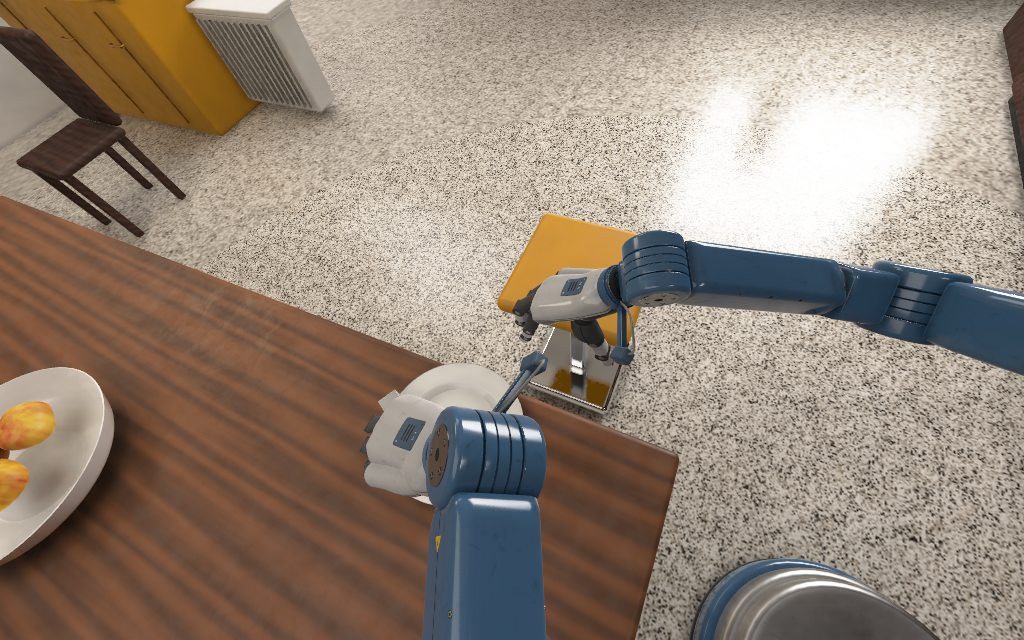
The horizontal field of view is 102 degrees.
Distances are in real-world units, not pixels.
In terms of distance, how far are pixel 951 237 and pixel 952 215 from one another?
0.464ft

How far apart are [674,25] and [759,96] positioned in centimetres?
101.6

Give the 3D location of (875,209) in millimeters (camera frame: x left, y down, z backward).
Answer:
(-1702, -517, -1950)

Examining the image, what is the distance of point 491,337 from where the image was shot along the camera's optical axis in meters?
1.856

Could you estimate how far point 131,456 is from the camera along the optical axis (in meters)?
0.888

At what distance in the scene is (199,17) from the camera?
8.669 ft

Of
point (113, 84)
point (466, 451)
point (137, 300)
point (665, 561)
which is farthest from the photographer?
point (113, 84)

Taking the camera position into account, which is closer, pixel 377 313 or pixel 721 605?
pixel 721 605

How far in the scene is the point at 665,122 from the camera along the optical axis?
2.474 meters

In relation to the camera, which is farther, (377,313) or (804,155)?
(804,155)

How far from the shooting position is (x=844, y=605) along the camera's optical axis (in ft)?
3.266

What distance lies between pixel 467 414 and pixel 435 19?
4248 millimetres

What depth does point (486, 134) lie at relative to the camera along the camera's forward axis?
2.638 meters

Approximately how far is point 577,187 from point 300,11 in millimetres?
3759

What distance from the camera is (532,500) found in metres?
0.316

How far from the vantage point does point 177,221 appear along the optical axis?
8.472ft

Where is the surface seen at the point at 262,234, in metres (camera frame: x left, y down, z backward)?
(1.447, -0.496, -2.416)

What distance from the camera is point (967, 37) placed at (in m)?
2.524

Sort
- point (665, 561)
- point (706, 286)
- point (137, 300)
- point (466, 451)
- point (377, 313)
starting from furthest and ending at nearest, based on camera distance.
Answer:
point (377, 313) > point (665, 561) > point (137, 300) > point (706, 286) > point (466, 451)

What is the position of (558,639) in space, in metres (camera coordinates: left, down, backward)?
(-0.071, 0.486, -0.633)

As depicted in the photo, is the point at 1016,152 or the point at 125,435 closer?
the point at 125,435

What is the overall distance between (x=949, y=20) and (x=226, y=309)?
4266 mm

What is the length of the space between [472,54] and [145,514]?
11.180 feet
